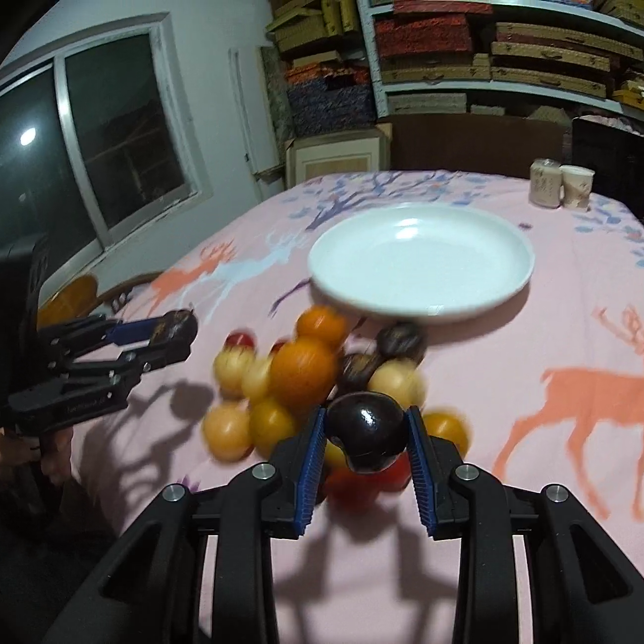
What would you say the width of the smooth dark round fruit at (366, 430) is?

Roughly 2.8 cm.

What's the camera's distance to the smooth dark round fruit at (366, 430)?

Roughly 10.5 cm.

